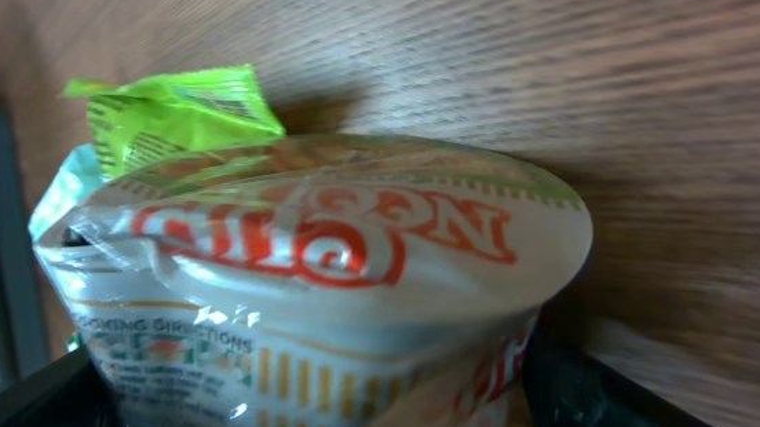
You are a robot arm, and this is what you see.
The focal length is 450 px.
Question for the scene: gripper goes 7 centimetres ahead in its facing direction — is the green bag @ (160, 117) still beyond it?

Yes

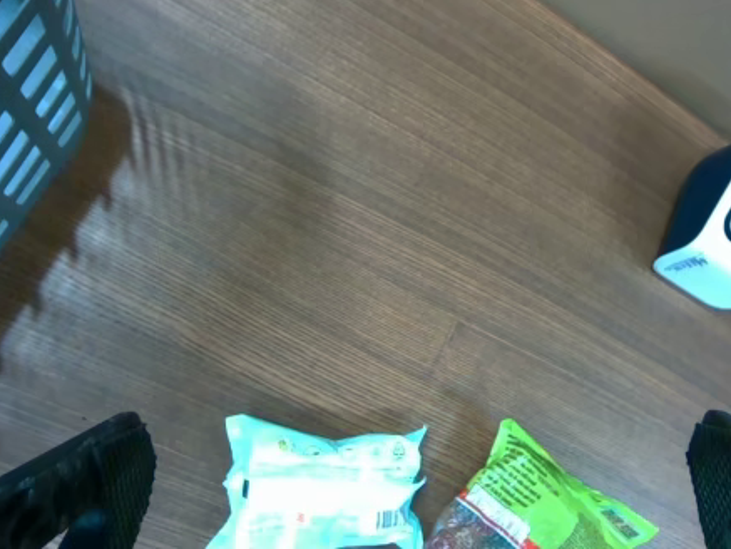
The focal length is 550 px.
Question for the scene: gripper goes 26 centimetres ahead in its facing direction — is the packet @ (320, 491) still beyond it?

No

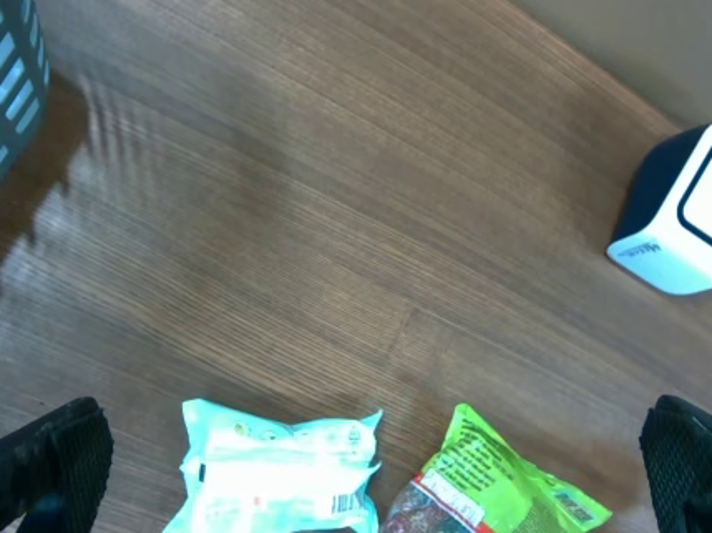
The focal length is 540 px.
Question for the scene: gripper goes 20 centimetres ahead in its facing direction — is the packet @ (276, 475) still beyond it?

No

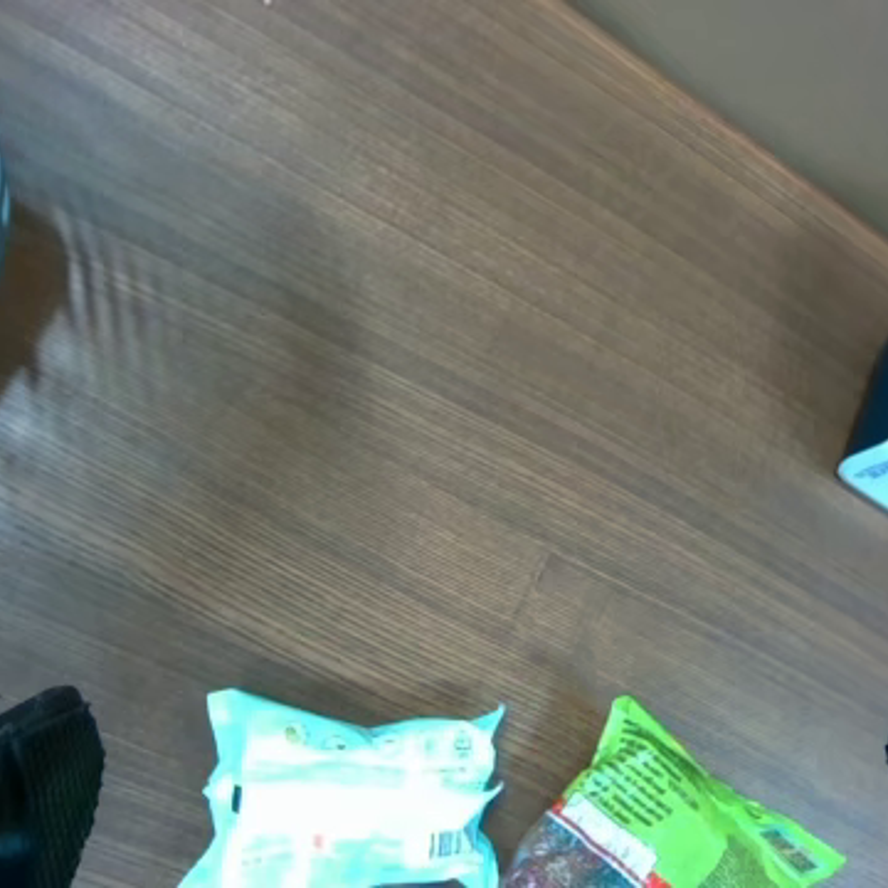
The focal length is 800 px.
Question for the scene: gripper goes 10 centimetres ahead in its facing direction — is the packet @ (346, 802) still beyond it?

Yes

